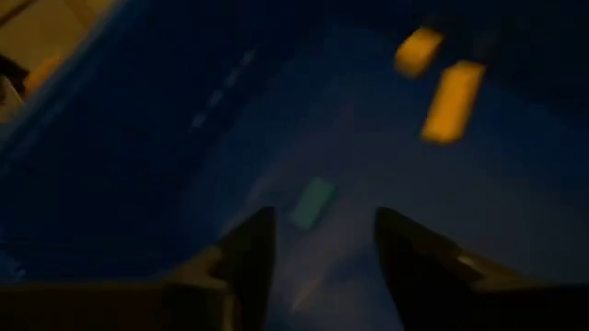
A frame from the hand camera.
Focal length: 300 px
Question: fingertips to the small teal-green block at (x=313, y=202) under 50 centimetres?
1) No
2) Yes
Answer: 2

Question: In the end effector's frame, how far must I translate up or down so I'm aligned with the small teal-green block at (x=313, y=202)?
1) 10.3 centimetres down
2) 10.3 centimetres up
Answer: 1

